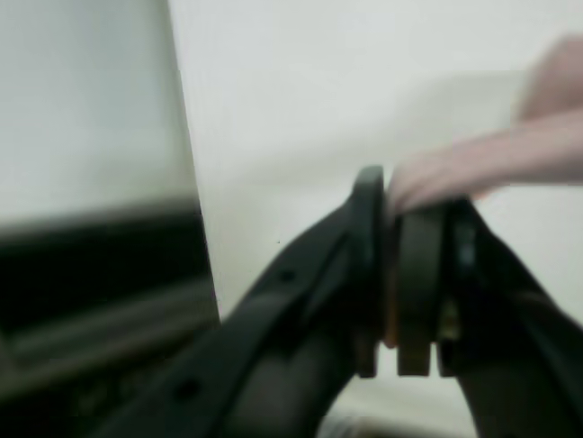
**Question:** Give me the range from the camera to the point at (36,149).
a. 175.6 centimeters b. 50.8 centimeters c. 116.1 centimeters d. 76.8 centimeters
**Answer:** b

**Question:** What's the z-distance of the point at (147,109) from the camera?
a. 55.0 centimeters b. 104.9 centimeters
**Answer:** a

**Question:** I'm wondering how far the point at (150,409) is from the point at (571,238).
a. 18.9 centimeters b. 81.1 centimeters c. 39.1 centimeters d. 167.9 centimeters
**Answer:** a

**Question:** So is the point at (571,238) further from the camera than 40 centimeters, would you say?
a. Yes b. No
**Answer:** b

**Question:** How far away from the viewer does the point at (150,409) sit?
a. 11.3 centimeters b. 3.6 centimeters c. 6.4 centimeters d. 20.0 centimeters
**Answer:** c

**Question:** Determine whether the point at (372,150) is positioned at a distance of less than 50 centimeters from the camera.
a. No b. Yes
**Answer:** b

